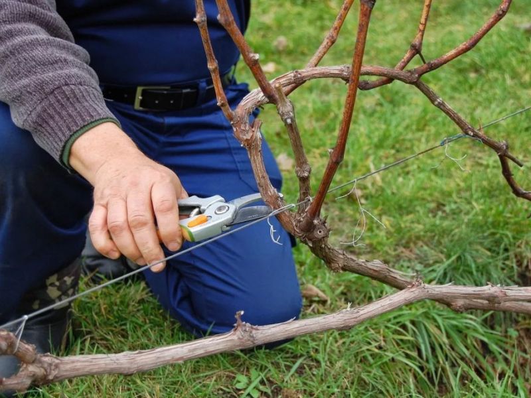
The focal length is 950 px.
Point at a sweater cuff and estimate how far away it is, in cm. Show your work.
Position in the image: (66, 117)
Opposite edges: (33, 136), (102, 95)
Size in pixels = √((102 − 33)² + (136 − 95)²) = 80 px
Real size ≈ 10.7 cm
Distance = focal length × real size / size in pixels = 950 × 10.7 / 80 = 127.1 cm
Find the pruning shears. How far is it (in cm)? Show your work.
Position in the image: (217, 215)
Opposite edges: (178, 222), (270, 207)
Size in pixels = √((270 − 178)² + (222 − 207)²) = 93 px
Real size ≈ 11.3 cm
Distance = focal length × real size / size in pixels = 950 × 11.3 / 93 = 115.4 cm
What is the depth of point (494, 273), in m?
1.581
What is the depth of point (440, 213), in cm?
174.9
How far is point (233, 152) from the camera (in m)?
1.630
